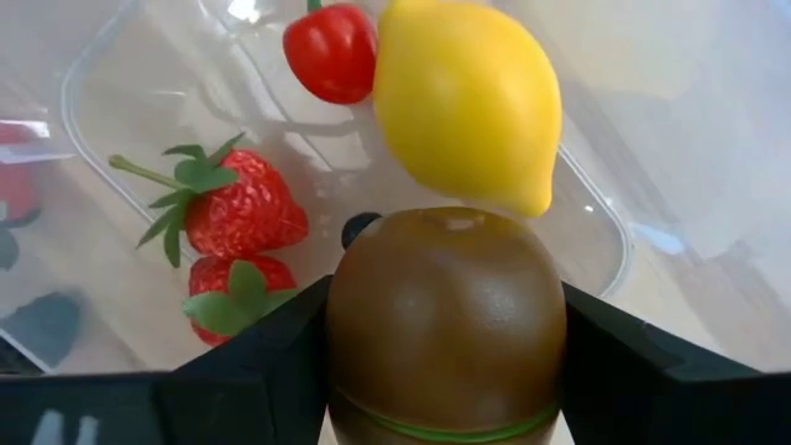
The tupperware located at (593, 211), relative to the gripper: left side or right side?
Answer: right
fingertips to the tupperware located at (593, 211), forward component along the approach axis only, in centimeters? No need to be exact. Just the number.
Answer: 3
